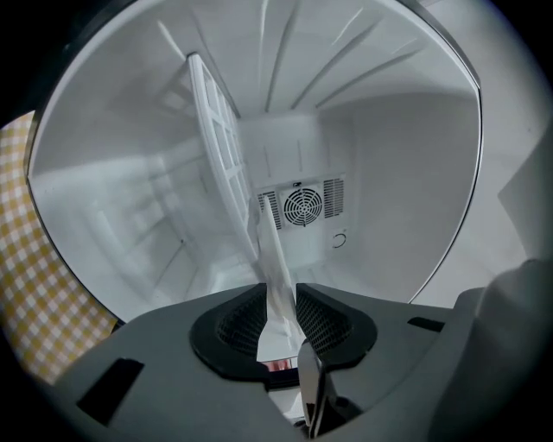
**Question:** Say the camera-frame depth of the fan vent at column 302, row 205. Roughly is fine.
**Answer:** 26cm

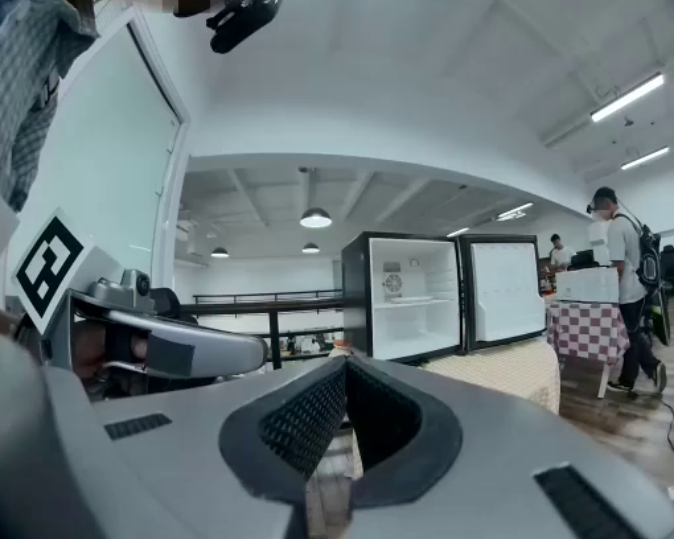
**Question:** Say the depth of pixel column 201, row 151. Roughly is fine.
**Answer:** 131cm

